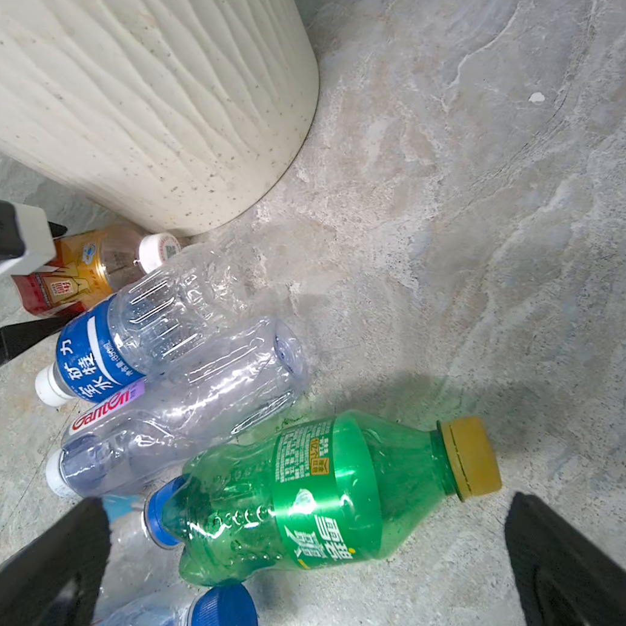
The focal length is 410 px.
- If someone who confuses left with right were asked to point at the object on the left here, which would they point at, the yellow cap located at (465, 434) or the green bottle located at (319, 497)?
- The yellow cap.
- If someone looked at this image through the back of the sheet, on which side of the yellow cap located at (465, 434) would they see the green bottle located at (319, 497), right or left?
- Right.
